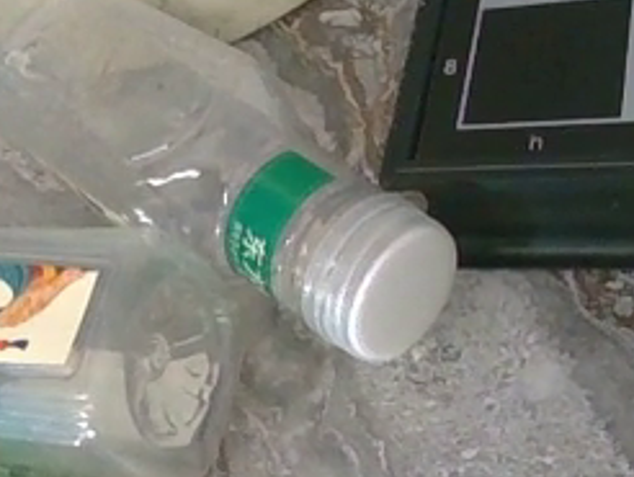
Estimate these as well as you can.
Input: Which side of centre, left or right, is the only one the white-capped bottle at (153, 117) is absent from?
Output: right
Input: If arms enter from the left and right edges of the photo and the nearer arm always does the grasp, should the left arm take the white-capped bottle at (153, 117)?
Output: yes
